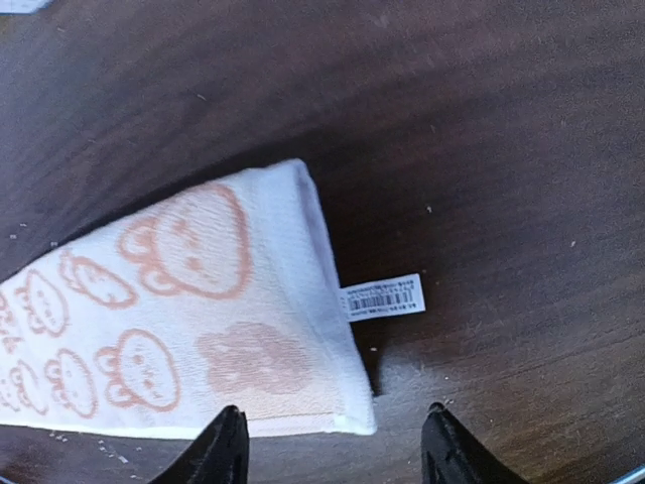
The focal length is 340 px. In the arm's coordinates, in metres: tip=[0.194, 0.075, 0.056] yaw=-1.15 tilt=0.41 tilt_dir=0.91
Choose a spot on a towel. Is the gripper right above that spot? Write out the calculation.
Towel: at (196, 307)
Going straight down, the gripper lands at: (350, 376)
Offset right in the image ~ -0.063 m
Offset up in the image ~ 0.026 m
Image right, in the arm's axes = (cos(yaw), sin(yaw)) = (cos(-1.15), sin(-1.15)) = (0.408, -0.913)
Image up, in the arm's axes = (-sin(yaw), cos(yaw)) = (0.913, 0.408)
Move = offset right * image right + offset up * image up = -0.063 * (0.408, -0.913) + 0.026 * (0.913, 0.408) = (-0.002, 0.068) m
New position = tip + move = (0.194, 0.075) + (-0.002, 0.068) = (0.192, 0.143) m
Length of the move = sqrt((-0.002)**2 + 0.068**2) = 0.068 m
Lined up (within 0.02 m)? 0.068 >= 0.02, so no
